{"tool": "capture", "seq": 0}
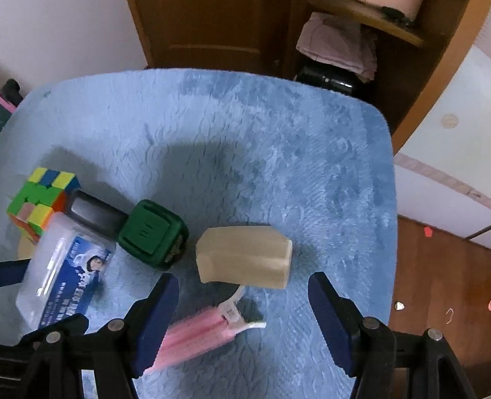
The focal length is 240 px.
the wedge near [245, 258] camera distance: 5.3 inches.
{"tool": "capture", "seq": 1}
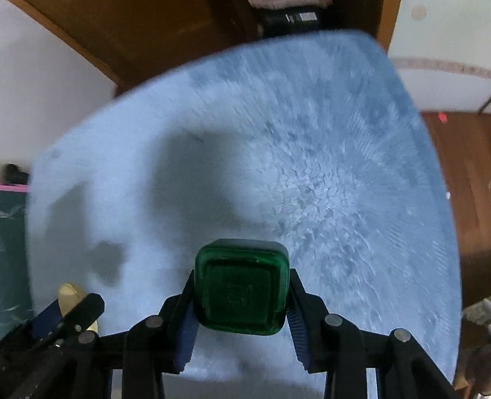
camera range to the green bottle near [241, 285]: 3.4 inches.
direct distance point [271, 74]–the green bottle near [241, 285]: 9.4 inches.
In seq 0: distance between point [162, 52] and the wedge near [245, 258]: 57.2 inches.
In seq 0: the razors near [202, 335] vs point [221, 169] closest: The razors near [202, 335].
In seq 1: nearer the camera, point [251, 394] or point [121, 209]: Point [251, 394].
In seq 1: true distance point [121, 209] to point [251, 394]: 10.1 inches.
